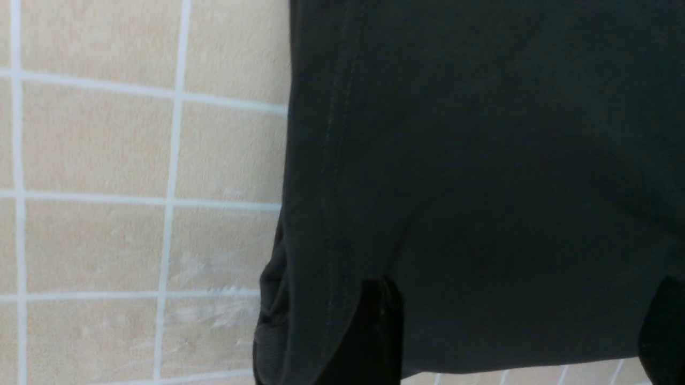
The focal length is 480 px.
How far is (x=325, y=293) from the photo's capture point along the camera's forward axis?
7.82 inches

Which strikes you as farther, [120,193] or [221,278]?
[221,278]

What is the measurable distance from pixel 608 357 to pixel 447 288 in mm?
129

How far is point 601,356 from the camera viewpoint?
11.01 inches

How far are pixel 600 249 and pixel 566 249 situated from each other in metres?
0.020

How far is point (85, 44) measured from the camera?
0.153m

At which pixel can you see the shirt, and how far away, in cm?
[481, 161], 21.2 cm

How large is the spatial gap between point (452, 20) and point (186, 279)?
0.147m

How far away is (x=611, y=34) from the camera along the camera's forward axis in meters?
0.210

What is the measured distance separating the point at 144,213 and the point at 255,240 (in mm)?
44

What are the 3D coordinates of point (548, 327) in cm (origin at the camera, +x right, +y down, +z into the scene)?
(10.7, 6.8, 25.4)

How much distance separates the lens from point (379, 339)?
0.294 feet

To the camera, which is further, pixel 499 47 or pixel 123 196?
pixel 499 47

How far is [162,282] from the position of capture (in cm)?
19.3

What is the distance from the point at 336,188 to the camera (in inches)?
7.71

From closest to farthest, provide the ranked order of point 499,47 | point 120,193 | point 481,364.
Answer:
point 120,193 → point 499,47 → point 481,364

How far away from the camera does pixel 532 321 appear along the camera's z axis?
249 mm

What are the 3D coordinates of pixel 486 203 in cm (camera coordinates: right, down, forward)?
(6.4, 0.3, 22.0)
